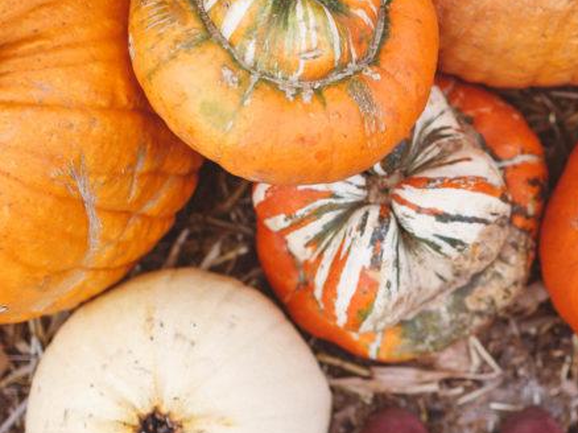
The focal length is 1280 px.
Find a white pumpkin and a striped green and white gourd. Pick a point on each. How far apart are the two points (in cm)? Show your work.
White pumpkin: at (176, 423), depth ≈ 87.4 cm
Striped green and white gourd: at (395, 223), depth ≈ 91.7 cm
Gap across the image ≈ 20.2 cm
Depth gap = 91.7 − 87.4 = 4.3 cm
Straight-line distance = √(gap across the image² + depth gap²) = √(20.2² + 4.3²) = 20.7 cm
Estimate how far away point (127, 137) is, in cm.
83.5
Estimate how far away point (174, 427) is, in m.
0.873
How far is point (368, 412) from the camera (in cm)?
106.9
